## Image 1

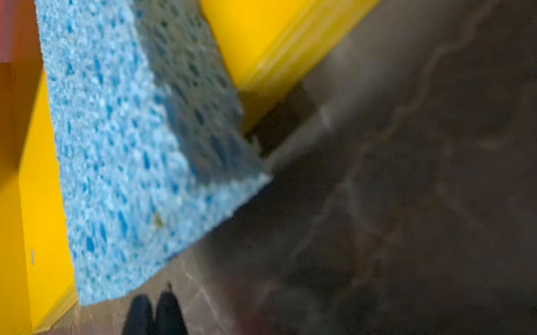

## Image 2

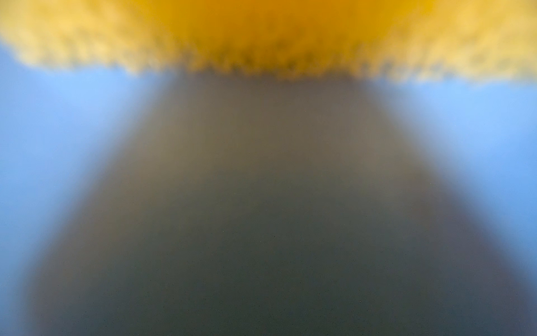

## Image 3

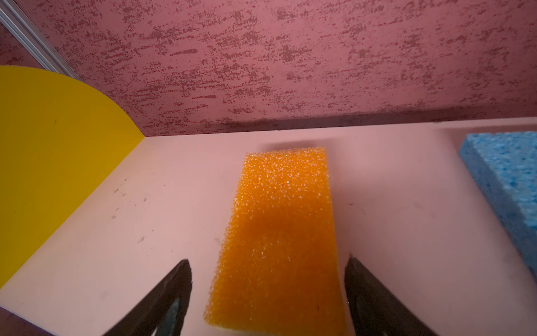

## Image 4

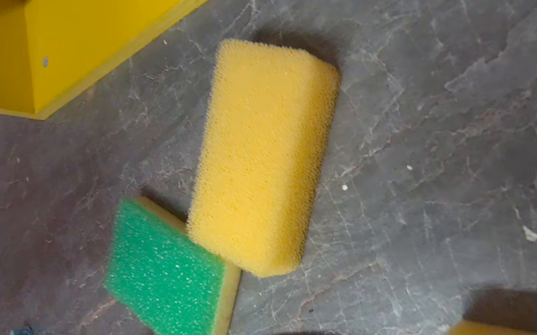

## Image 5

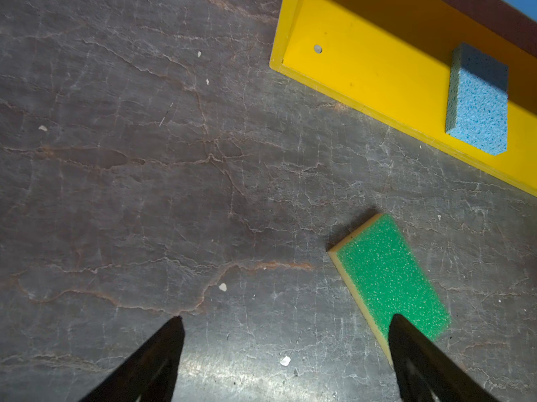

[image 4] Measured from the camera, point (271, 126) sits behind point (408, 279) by 3.3 cm.
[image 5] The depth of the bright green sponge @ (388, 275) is 20.1 cm.
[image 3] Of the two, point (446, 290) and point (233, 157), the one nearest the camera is point (446, 290).
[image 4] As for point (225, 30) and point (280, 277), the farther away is point (225, 30).
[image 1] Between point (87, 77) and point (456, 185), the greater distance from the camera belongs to point (87, 77).
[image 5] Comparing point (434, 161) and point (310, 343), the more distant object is point (434, 161).
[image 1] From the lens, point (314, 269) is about 8.5 cm away.
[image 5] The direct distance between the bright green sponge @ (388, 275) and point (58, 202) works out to 28.0 cm.
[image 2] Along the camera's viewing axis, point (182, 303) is 4.4 cm out.
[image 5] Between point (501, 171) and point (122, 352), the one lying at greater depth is point (501, 171).
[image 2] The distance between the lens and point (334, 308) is 4.3 cm.
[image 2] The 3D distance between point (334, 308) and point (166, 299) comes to 3.8 cm.
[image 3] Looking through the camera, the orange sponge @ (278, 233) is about 11.6 cm away.
